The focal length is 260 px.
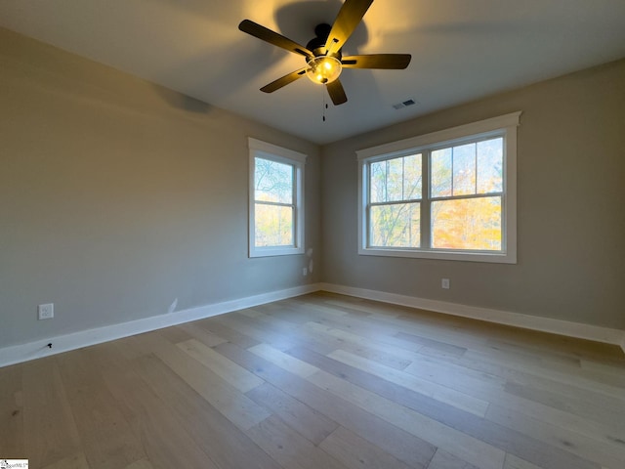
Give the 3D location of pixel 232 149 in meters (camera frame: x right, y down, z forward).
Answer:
(-1.05, -1.11, 3.47)

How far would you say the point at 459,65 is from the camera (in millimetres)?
2479

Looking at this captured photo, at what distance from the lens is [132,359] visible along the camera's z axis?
7.04 feet

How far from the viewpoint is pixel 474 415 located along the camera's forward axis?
1482 mm

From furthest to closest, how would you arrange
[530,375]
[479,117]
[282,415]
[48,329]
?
[479,117], [48,329], [530,375], [282,415]

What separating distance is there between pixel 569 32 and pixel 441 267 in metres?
2.44

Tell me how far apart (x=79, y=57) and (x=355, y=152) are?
338 cm

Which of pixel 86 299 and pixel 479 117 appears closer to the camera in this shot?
pixel 86 299

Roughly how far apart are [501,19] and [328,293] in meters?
3.80

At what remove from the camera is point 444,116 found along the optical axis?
3361mm

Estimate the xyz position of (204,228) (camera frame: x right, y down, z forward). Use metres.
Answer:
(-1.32, -0.08, 3.22)

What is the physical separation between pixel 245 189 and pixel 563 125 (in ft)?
11.8

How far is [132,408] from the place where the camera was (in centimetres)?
154

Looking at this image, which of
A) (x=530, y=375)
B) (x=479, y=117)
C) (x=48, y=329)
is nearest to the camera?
(x=530, y=375)

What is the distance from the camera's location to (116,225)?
2574 millimetres

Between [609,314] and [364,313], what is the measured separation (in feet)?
7.54

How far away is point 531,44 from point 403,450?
3093 millimetres

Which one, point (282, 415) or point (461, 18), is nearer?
point (282, 415)

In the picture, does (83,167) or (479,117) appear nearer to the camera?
(83,167)

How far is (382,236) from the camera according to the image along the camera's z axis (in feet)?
13.4

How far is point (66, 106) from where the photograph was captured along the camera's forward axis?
91.0 inches

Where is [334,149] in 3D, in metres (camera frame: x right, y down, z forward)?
(0.38, -1.48, 4.56)

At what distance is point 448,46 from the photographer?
7.29 feet
